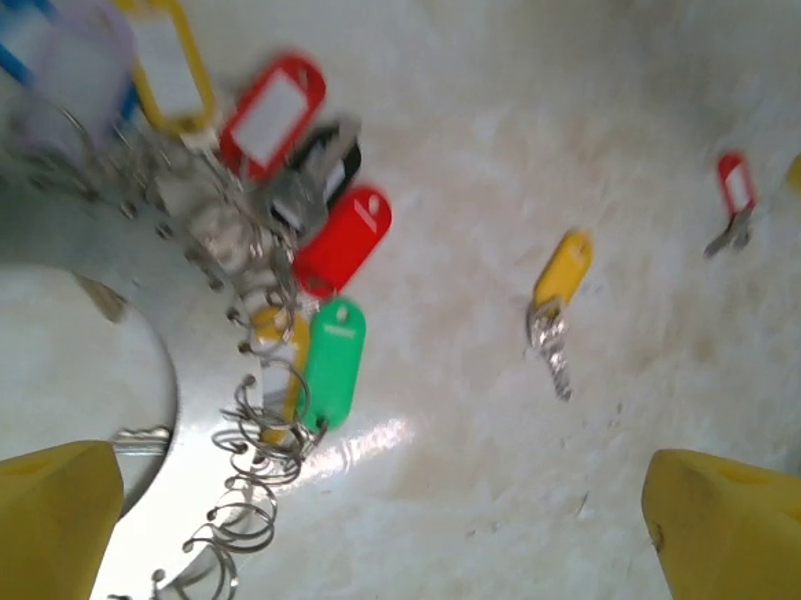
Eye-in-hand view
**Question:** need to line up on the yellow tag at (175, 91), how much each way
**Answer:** Left by 6.6 cm, up by 5.0 cm

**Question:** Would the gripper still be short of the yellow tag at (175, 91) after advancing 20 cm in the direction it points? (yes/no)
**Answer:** No

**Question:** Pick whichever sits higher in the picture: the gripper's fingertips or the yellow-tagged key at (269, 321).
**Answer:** The yellow-tagged key at (269, 321)

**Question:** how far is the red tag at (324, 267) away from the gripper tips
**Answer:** Around 11.0 cm

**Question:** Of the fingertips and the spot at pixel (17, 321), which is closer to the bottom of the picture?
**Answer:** The fingertips

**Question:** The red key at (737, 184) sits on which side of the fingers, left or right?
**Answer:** Right

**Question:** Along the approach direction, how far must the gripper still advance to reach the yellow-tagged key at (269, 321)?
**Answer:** Around 9.3 cm

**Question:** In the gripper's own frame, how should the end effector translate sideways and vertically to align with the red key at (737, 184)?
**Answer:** Right by 22.8 cm, down by 2.7 cm

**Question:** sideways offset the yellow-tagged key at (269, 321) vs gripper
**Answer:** Left by 3.9 cm

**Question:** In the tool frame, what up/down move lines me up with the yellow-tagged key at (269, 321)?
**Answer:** Down by 2.6 cm

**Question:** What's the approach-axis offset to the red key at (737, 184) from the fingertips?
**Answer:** Around 26.7 cm

